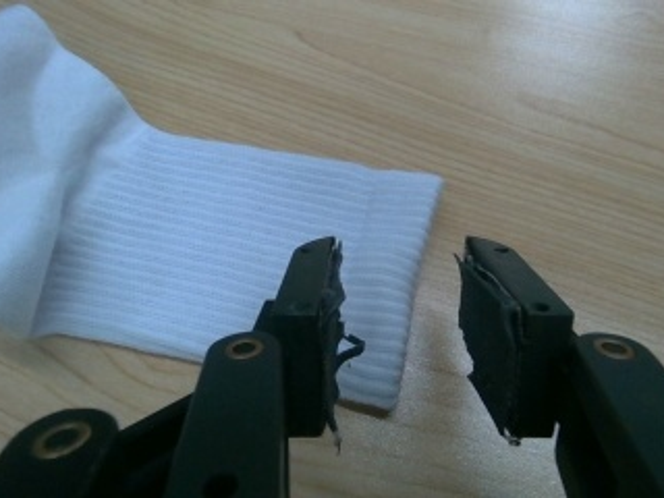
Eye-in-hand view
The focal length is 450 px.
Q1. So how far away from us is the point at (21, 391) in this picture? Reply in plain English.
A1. Seen from the camera, the point at (21, 391) lies at a depth of 12.8 cm.

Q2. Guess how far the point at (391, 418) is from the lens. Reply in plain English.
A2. Looking through the camera, the point at (391, 418) is about 11.8 cm away.

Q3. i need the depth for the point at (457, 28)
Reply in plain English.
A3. The distance between the lens and the point at (457, 28) is 17.8 cm.

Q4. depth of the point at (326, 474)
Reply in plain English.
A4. The point at (326, 474) appears at a camera distance of 11.4 cm.

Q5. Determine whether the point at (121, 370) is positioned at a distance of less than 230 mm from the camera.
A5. Yes.

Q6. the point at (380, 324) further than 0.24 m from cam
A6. No.

